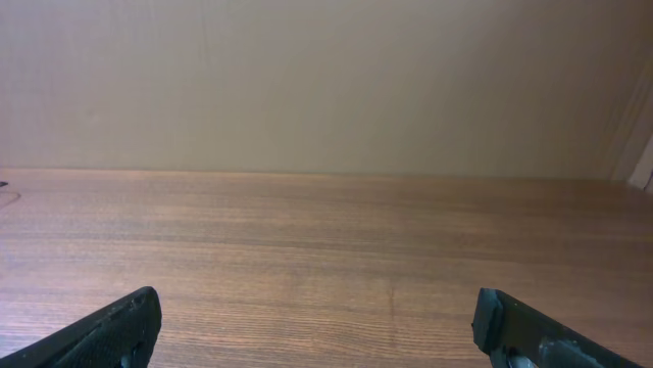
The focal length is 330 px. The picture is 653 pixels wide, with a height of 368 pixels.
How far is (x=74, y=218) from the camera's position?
48.7 cm

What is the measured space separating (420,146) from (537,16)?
0.852ft

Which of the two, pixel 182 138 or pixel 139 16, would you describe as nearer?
pixel 139 16

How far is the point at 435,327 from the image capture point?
12.28 inches

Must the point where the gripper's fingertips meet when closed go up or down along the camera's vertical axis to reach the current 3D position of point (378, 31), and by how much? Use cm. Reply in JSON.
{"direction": "up", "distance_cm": 27.4}

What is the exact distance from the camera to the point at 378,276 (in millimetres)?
376

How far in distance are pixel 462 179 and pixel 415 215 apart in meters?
0.169

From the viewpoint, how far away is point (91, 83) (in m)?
0.584

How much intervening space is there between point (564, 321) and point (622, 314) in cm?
6.4

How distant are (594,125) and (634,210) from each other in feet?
0.500

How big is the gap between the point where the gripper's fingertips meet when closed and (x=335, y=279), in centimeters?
28.6

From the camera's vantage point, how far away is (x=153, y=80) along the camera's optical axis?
57.5 cm

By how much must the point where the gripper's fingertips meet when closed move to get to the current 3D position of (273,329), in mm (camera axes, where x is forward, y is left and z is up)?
(215, 46, -103)

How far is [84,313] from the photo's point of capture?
1.070ft

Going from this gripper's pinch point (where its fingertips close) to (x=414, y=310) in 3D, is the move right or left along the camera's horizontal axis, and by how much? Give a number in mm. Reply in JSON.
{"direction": "right", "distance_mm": 92}

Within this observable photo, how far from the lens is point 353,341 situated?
29.8cm

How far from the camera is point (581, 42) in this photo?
511 mm

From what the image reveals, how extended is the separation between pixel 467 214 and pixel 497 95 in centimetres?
21.5

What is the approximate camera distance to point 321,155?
0.618 m

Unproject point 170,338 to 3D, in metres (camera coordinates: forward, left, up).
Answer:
(0.300, 0.139, -0.142)

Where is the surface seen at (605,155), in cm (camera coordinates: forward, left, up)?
(58.3, -50.3, 4.8)

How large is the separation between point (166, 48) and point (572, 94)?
0.681 m

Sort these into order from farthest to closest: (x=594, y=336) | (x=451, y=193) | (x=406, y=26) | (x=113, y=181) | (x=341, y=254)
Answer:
(x=113, y=181), (x=451, y=193), (x=406, y=26), (x=341, y=254), (x=594, y=336)

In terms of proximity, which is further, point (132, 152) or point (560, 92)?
point (132, 152)

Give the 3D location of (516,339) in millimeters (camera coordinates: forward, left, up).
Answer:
(78, -46, -37)

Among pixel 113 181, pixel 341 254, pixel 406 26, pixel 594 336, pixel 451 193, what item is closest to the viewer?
pixel 594 336

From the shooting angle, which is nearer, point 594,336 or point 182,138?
point 594,336
